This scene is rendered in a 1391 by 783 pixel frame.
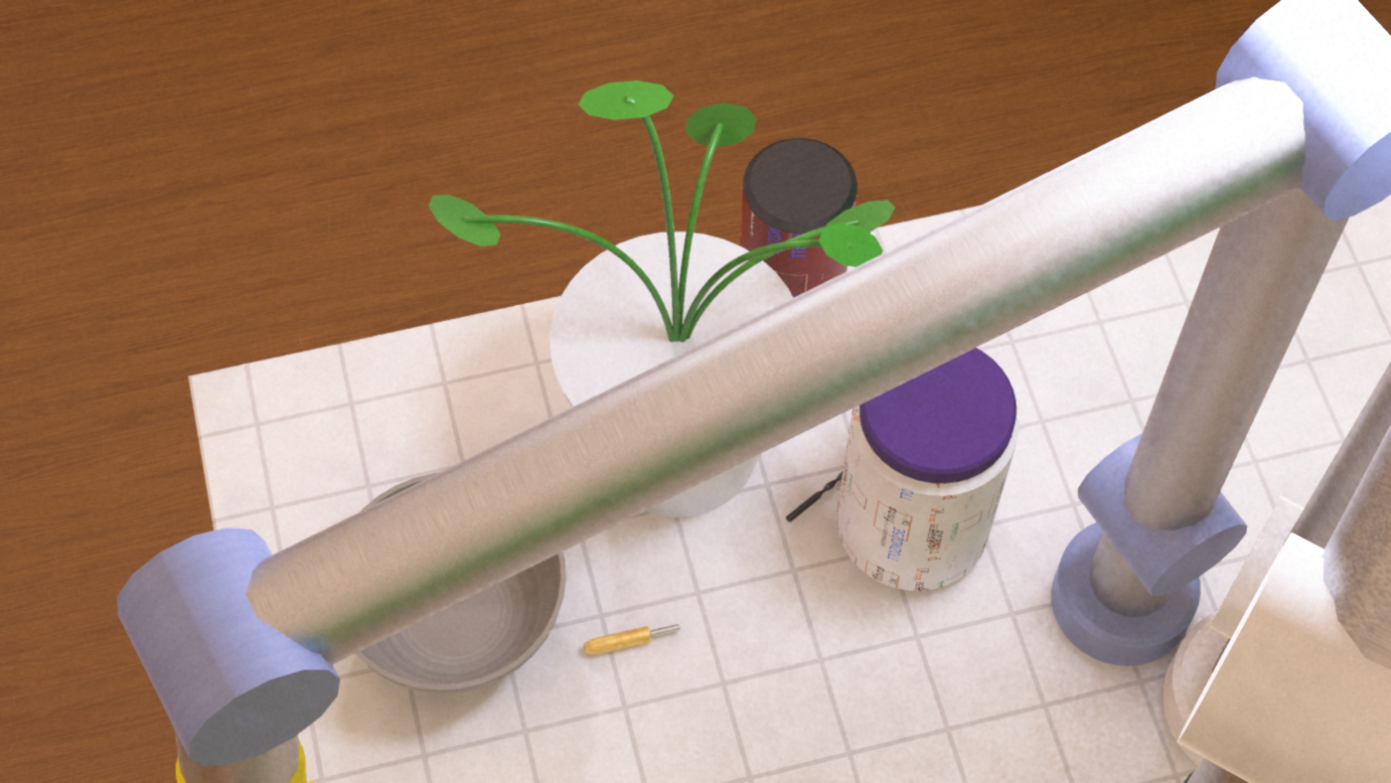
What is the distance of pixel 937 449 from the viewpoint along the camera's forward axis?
1.126 m

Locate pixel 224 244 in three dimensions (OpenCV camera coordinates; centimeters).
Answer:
(-52.1, -16.2, 238.8)

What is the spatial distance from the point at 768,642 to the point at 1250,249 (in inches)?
17.63

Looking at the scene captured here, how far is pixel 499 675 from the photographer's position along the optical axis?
1170mm

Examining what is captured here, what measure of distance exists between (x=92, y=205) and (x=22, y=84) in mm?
195

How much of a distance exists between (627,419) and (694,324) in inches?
15.01

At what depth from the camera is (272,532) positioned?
1.267 meters

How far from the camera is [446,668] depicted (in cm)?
122.1

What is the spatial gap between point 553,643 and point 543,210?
123.1 cm

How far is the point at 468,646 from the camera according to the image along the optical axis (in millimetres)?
1229

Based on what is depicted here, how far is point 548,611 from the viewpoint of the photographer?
1.212 m

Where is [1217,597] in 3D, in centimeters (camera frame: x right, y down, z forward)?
(30.2, 11.9, 125.1)

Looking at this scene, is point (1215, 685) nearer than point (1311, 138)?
Yes

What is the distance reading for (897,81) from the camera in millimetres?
2502

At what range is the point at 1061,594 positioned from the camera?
121.8cm

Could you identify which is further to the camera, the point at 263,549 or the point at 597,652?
the point at 597,652

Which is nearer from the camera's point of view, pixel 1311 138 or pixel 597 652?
pixel 1311 138
